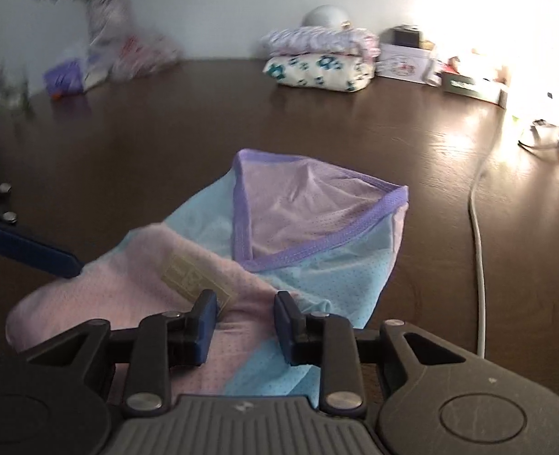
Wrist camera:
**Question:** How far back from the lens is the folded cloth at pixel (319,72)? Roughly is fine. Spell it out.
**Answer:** forty-six centimetres

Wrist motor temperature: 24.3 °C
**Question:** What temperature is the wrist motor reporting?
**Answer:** 24.3 °C

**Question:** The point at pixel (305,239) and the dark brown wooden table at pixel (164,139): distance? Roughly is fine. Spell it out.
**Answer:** twenty-four centimetres

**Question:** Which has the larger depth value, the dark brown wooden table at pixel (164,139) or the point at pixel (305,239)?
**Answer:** the dark brown wooden table

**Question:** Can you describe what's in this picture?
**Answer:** A black gripper is at a crumpled pink and light blue cloth with purple edging on a dark brown surface, with more fabric bundles and other items blurred in the background.

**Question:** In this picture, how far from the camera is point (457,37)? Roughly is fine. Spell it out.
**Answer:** fifty-one centimetres

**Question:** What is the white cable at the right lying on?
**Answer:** It is lying on the dark brown tabletop.

